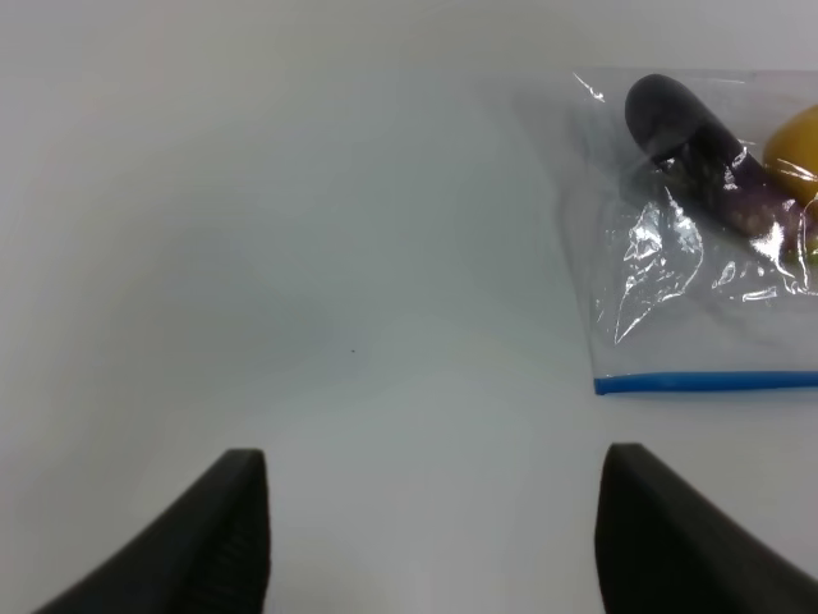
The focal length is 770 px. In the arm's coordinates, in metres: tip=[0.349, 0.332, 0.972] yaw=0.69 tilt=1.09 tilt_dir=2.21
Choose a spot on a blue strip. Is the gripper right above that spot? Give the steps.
Blue strip: pixel (720, 380)
Going straight down, the gripper lands: below the image
Gap right in the image ≈ 0.168 m
Gap up in the image ≈ 0.165 m
Image right, in the arm's axes = (cos(yaw), sin(yaw)) = (cos(0.69), sin(0.69)) = (0.771, 0.637)
Image up, in the arm's axes = (-sin(yaw), cos(yaw)) = (-0.637, 0.771)
Move = gap right · image right + gap up · image up = 0.168 · (0.771, 0.637) + 0.165 · (-0.637, 0.771) = (0.024, 0.234) m
Target = tip + move = (0.349, 0.332) + (0.024, 0.234) = (0.373, 0.566) m
Distance to move = √(0.024² + 0.234²) = 0.235 m
Lined up (within 0.02 m)? 0.235 ≥ 0.02, so no
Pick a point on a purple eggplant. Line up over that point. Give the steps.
Purple eggplant: pixel (703, 160)
Going straight down, the gripper lands: below the image
Gap right in the image ≈ 0.176 m
Gap up in the image ≈ 0.288 m
Image right, in the arm's axes = (cos(yaw), sin(yaw)) = (cos(0.69), sin(0.69)) = (0.771, 0.637)
Image up, in the arm's axes = (-sin(yaw), cos(yaw)) = (-0.637, 0.771)
Move = gap right · image right + gap up · image up = 0.176 · (0.771, 0.637) + 0.288 · (-0.637, 0.771) = (-0.048, 0.334) m
Target = tip + move = (0.349, 0.332) + (-0.048, 0.334) = (0.301, 0.666) m
Distance to move = √((-0.048)² + 0.334²) = 0.337 m
Lined up before the move (within 0.02 m)? 0.337 ≥ 0.02, so no
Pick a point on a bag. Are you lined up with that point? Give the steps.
Bag: pixel (688, 211)
Going straight down, the gripper lands: below the image
Gap right in the image ≈ 0.178 m
Gap up in the image ≈ 0.281 m
Image right, in the arm's axes = (cos(yaw), sin(yaw)) = (cos(0.69), sin(0.69)) = (0.771, 0.637)
Image up, in the arm's axes = (-sin(yaw), cos(yaw)) = (-0.637, 0.771)
Move = gap right · image right + gap up · image up = 0.178 · (0.771, 0.637) + 0.281 · (-0.637, 0.771) = (-0.042, 0.330) m
Target = tip + move = (0.349, 0.332) + (-0.042, 0.330) = (0.307, 0.662) m
Distance to move = √((-0.042)² + 0.330²) = 0.333 m
Lined up (within 0.02 m)? 0.333 ≥ 0.02, so no
